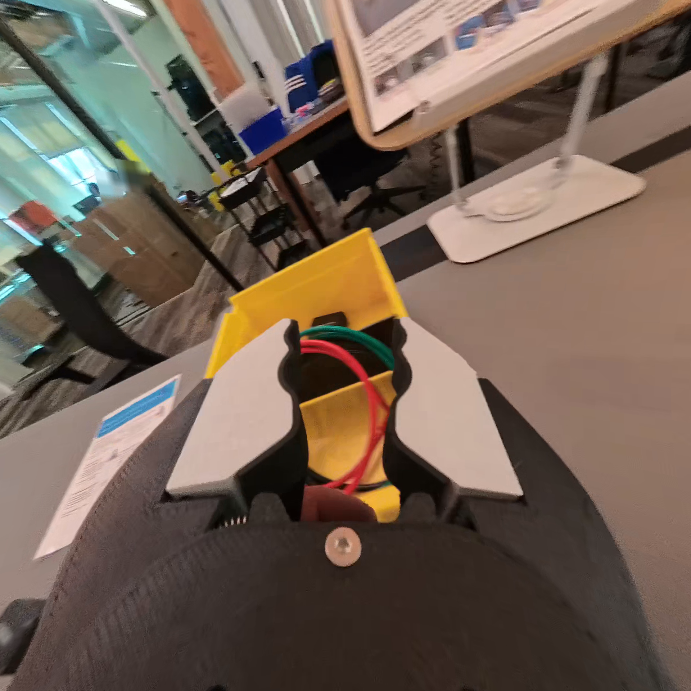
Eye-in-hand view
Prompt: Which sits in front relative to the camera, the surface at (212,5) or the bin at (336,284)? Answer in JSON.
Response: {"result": "bin at (336,284)"}

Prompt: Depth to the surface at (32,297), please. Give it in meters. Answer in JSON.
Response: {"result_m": 3.97}

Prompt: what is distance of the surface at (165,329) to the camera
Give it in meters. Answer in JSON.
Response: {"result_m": 2.69}

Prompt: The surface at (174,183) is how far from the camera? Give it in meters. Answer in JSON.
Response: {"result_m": 4.22}

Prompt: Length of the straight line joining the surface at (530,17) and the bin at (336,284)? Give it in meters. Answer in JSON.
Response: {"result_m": 0.32}

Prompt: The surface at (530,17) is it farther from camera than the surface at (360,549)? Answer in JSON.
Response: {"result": true}

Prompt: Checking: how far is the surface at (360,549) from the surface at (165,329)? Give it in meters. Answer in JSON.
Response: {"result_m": 3.13}

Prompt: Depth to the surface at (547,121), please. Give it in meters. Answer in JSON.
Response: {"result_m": 2.04}

